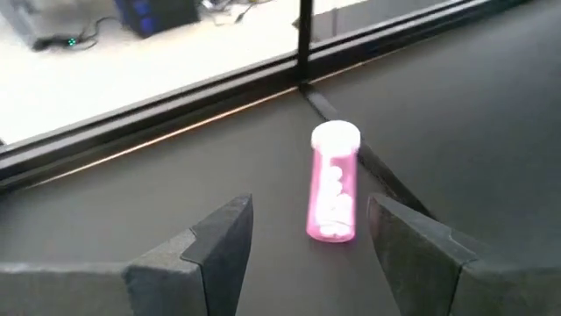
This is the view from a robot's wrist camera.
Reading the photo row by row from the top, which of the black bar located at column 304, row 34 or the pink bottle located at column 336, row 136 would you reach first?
the black bar
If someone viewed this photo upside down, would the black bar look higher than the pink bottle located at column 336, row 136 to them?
no
